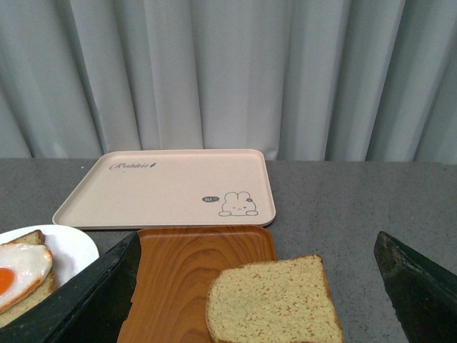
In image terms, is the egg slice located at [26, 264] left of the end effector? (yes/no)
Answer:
Yes
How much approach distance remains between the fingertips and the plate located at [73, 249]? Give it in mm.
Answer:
The fingertips would draw even with the plate located at [73, 249] after a forward move of 212 millimeters.
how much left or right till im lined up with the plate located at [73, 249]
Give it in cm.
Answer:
Measured left/right from the fingertips, the plate located at [73, 249] sits 23 centimeters left.
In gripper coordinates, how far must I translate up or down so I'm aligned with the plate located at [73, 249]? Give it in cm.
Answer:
The TCP, moving up or down in the gripper frame to center on the plate located at [73, 249], needs to go 22 centimeters down.
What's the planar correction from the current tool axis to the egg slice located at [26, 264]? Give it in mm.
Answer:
The sideways and vertical offset from the gripper's axis to the egg slice located at [26, 264] is 261 millimeters left and 202 millimeters down.
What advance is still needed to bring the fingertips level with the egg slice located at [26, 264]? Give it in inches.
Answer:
The remaining forward travel before the fingers are even with the egg slice located at [26, 264] is 7 inches.
